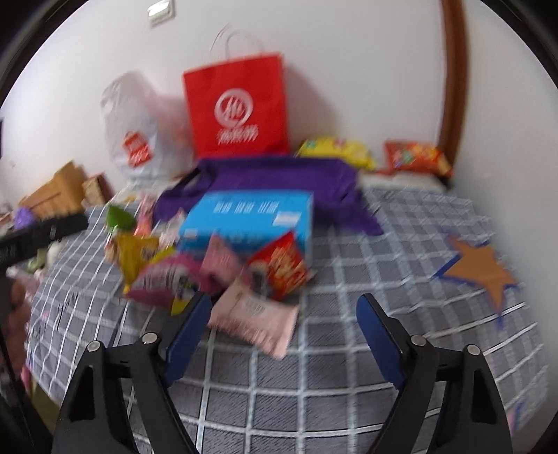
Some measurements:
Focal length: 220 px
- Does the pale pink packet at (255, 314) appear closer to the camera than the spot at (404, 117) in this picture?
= yep
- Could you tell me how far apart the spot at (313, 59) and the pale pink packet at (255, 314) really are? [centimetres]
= 56.3
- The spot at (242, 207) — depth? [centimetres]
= 25.2
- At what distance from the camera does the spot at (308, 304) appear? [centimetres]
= 21.4
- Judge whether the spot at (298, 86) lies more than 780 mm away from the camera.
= nope
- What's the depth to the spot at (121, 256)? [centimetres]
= 19.8
